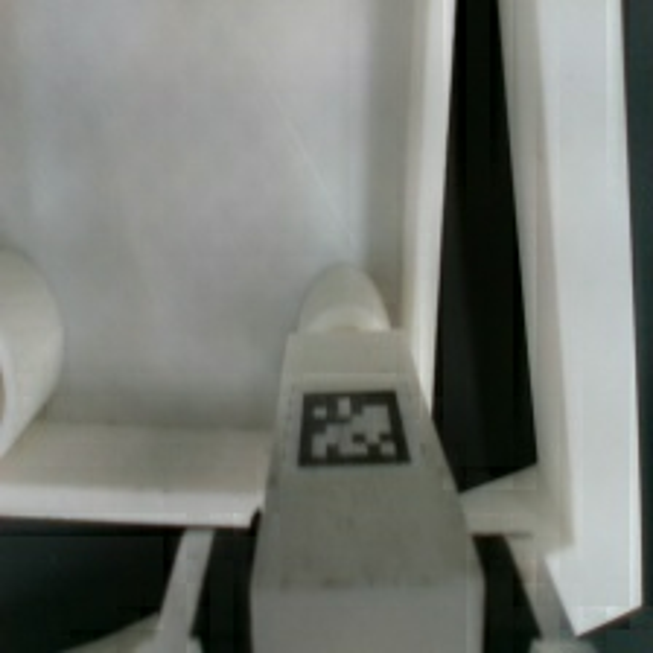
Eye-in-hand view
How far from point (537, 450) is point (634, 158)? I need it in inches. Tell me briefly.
Close to 2.5 in.
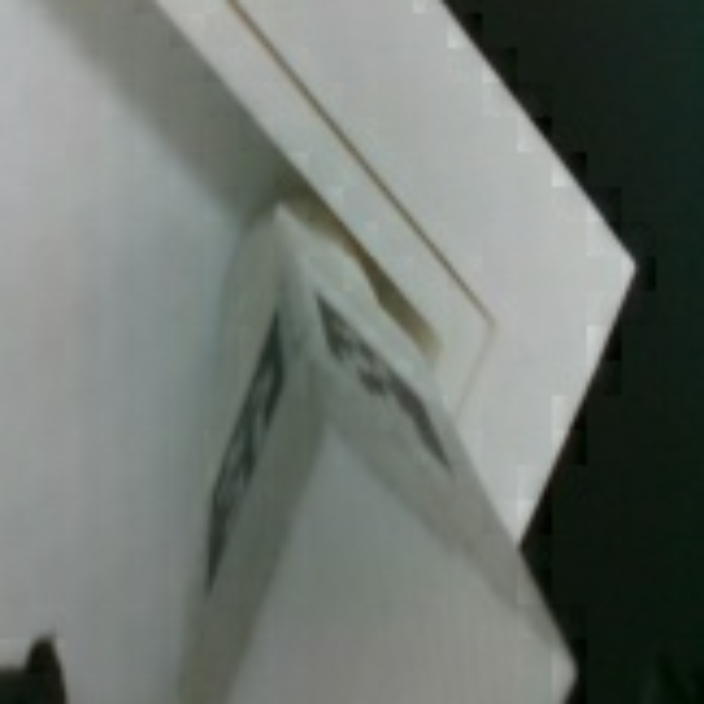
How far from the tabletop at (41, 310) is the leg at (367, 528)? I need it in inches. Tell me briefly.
Close to 4.2 in.
